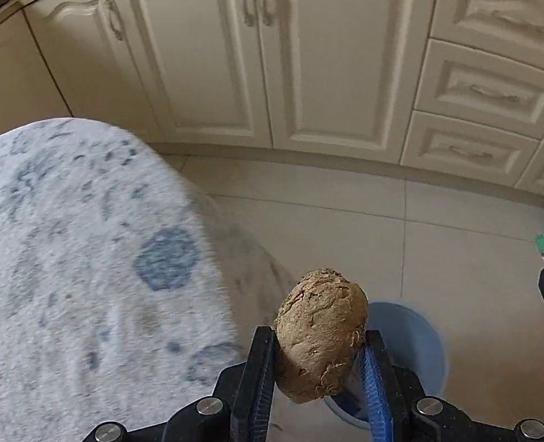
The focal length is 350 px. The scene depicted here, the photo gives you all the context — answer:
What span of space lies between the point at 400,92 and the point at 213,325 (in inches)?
32.67

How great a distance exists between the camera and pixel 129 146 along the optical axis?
0.25m

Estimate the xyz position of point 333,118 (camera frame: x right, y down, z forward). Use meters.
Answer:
(0.169, -0.292, 0.949)

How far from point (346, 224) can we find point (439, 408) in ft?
3.15

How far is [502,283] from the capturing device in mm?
828

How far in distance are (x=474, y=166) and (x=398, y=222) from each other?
300 millimetres

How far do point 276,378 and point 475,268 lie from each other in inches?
37.87

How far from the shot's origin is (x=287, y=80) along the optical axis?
0.88m

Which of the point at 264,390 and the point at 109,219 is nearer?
the point at 264,390

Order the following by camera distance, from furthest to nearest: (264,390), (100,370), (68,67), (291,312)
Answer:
(68,67), (100,370), (291,312), (264,390)

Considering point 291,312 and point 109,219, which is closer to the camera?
point 291,312

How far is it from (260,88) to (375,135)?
355mm

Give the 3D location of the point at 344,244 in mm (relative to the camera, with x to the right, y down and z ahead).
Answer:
(204, 66, 966)

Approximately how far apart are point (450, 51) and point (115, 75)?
978 mm

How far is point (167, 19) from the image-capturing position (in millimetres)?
790

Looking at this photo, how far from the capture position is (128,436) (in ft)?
0.20

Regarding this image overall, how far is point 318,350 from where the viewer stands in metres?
0.10

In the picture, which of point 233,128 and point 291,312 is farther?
point 233,128

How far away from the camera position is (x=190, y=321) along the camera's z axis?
16.5cm

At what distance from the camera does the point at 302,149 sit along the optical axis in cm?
108.7

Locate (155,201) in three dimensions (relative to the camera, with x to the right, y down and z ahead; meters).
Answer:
(-0.075, -0.013, 0.215)

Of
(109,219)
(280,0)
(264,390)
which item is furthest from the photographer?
(280,0)

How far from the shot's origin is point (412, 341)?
2.127ft
